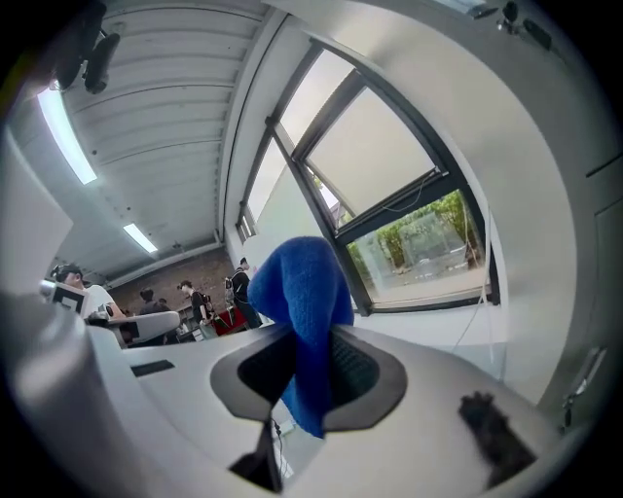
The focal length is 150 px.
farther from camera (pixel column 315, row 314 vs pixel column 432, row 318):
Pixel column 432, row 318.
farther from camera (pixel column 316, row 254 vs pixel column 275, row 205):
Pixel column 275, row 205.
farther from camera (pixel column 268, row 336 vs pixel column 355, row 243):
Pixel column 355, row 243.
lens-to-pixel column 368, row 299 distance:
116.7 cm.
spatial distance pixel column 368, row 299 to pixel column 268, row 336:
124.9 cm.
